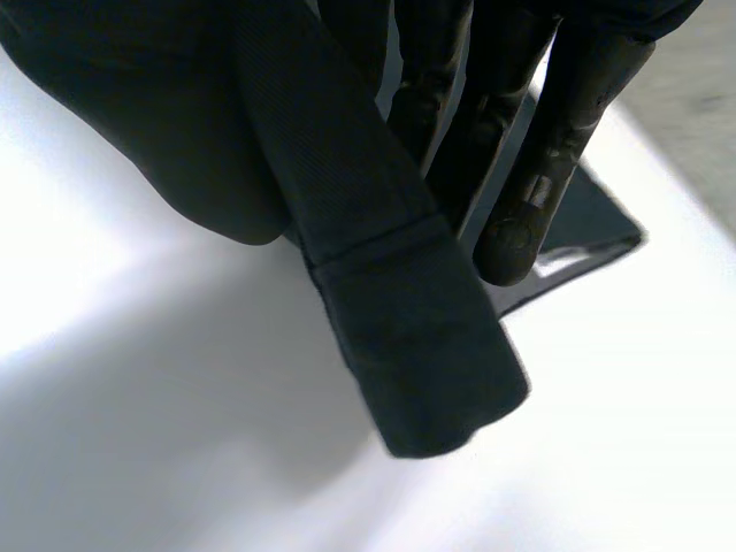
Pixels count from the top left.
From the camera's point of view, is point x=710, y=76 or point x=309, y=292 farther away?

point x=710, y=76

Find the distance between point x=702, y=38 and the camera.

52 cm

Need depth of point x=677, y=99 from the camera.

55 cm

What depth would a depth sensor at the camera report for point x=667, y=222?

51 cm

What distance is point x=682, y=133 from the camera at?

56 cm

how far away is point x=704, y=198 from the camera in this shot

57 cm

